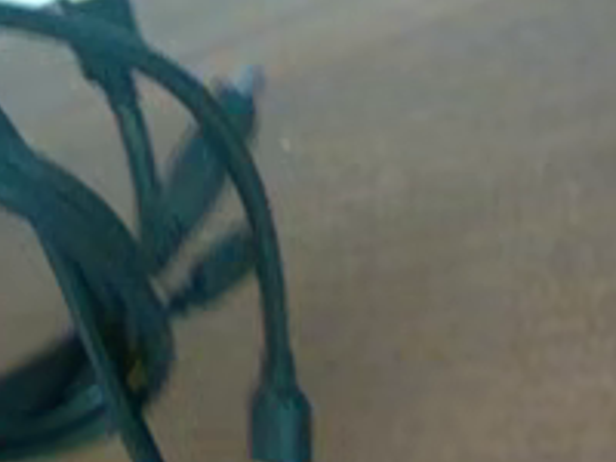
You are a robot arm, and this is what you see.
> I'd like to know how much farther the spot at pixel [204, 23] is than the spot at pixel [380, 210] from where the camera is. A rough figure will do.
123 millimetres
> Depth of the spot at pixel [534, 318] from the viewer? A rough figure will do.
408 millimetres
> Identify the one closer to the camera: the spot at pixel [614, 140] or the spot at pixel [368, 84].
the spot at pixel [614, 140]
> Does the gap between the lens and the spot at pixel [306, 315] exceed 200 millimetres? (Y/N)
Y
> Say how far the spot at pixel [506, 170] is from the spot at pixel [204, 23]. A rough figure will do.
221 millimetres
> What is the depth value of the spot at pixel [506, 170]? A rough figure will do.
448 millimetres
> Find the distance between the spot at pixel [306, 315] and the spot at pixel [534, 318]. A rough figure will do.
96 millimetres
